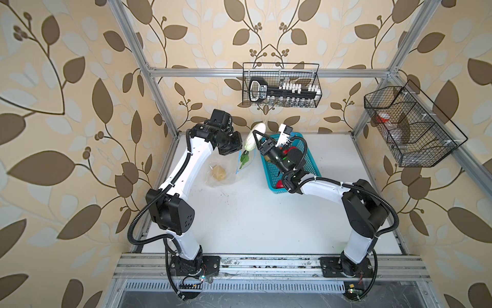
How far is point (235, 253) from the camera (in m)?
0.78
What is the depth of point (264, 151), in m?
0.69
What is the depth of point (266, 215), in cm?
88.7
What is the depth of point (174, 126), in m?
1.21
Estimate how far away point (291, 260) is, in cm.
77.4
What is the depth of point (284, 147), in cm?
72.3
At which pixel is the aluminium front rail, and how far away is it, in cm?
(129, 266), 76.6 cm
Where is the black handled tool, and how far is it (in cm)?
(259, 91), 85.3 cm
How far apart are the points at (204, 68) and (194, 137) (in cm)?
53.5
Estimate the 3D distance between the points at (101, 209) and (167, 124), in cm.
62.9
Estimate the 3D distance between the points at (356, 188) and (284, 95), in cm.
50.1
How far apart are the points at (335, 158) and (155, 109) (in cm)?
107.2
